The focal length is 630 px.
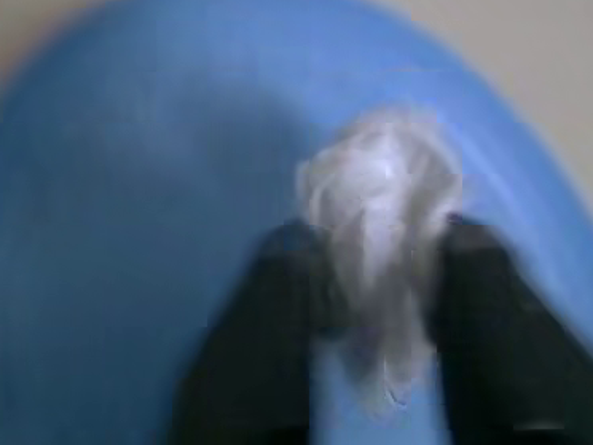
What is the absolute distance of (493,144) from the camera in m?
0.228

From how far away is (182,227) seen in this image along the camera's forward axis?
0.476 feet

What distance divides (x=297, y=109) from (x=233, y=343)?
0.120 m

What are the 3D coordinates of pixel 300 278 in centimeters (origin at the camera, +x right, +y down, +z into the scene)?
(0.1, 0.7, 7.8)

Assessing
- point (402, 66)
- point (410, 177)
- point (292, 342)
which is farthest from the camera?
point (402, 66)

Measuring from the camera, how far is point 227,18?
0.569 feet

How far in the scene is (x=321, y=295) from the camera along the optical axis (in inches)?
3.63

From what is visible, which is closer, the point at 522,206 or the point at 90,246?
the point at 90,246

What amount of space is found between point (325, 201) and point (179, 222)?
0.057 meters

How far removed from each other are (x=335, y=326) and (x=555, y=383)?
1.36 inches

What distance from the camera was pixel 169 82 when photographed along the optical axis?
15.6cm

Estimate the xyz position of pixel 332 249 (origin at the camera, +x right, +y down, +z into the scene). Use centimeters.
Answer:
(0.5, 0.4, 9.3)

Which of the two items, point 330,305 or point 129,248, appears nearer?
point 330,305

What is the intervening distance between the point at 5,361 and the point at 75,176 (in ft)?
0.133

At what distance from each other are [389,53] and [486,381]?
0.163 metres

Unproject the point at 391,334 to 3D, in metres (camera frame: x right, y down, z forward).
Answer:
(0.014, 0.016, 0.091)

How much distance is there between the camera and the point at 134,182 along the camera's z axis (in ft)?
0.463

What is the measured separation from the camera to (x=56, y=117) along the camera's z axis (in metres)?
0.135

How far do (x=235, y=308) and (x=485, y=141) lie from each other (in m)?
0.174

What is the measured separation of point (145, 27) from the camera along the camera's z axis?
0.156m

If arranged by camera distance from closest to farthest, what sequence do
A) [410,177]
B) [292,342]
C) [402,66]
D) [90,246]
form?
[292,342] → [410,177] → [90,246] → [402,66]

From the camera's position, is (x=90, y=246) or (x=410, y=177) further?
(x=90, y=246)

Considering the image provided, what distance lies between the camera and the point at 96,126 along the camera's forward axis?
0.140 metres
